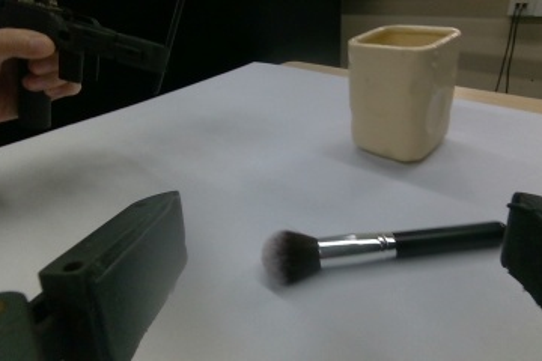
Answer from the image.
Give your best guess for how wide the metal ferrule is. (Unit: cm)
1.7 cm
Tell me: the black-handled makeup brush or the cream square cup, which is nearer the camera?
the black-handled makeup brush
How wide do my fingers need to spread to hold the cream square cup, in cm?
9.3 cm
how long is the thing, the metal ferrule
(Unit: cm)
5.0 cm
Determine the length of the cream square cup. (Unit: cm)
13.6 cm
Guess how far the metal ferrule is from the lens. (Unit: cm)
21.3 cm
